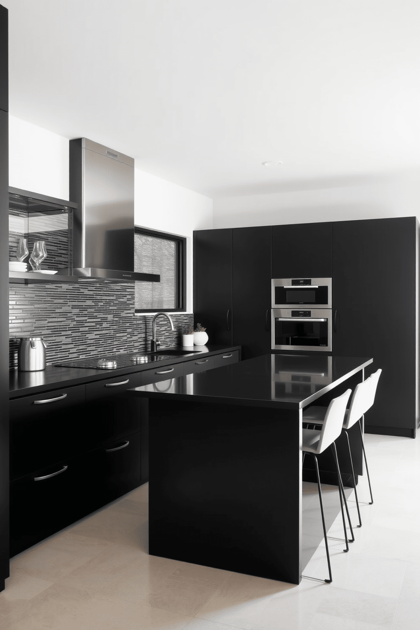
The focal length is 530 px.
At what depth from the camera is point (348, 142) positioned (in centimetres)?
430

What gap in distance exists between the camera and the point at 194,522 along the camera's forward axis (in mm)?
2658

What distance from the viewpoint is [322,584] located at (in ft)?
8.07

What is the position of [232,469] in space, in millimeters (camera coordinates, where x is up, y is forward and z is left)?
(-747, 2578, -107)

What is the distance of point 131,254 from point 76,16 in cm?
238

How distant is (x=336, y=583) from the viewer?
2.48 m

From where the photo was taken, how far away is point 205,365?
16.0 feet

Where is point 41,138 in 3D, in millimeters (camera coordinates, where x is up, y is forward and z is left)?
(1274, 3852, 1216)

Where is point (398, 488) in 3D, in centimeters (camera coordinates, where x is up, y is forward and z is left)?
(-122, 377, -133)

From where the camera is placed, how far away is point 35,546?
2.90m

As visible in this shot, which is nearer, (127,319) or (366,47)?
(366,47)

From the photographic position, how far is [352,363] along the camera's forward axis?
3.72 m

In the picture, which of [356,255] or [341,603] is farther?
[356,255]

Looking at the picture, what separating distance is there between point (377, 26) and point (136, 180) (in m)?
2.89

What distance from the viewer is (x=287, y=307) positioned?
5684mm

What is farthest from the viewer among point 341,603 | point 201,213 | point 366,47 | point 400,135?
point 201,213

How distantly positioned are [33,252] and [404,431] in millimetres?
3891

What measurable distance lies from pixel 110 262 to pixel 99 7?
87.4 inches

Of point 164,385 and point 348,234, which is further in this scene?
point 348,234

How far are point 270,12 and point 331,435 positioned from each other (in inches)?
77.9

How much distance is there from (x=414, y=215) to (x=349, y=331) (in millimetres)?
1396

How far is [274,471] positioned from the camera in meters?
2.48

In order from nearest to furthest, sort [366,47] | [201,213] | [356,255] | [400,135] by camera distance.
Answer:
[366,47], [400,135], [356,255], [201,213]
